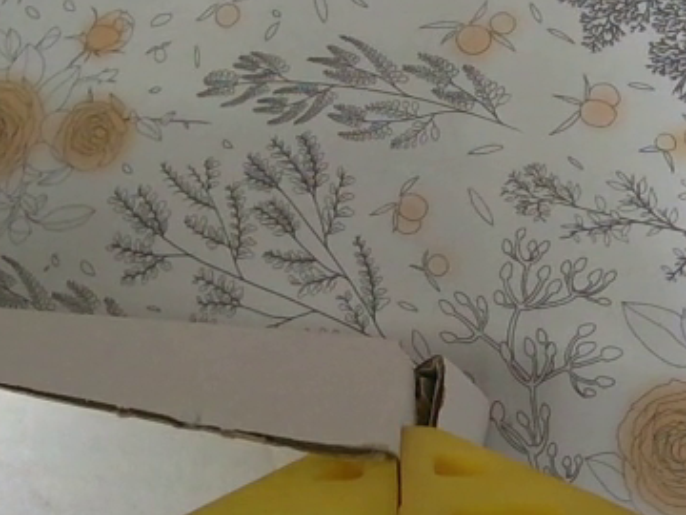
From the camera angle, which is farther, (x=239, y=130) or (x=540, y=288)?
(x=239, y=130)

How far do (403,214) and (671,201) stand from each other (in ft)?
0.27

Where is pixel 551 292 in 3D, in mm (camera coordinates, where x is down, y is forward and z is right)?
(11, 225, 64)

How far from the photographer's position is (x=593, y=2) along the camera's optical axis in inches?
9.21

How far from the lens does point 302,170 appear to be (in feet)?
0.82

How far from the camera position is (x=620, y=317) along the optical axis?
8.65 inches

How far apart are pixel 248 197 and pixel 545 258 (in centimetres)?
10.0

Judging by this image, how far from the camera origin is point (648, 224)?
221mm

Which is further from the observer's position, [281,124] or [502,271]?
[281,124]

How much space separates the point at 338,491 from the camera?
0.254ft

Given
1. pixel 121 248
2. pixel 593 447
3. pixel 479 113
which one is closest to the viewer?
pixel 593 447

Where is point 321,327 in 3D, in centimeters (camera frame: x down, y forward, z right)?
(2.2, 24.2, -0.7)

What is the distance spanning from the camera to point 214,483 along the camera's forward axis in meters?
0.10

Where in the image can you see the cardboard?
(60,426)

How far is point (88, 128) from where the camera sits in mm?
272

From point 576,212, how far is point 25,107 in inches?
7.95

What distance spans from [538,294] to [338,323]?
0.207ft

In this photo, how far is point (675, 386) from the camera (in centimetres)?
21.4
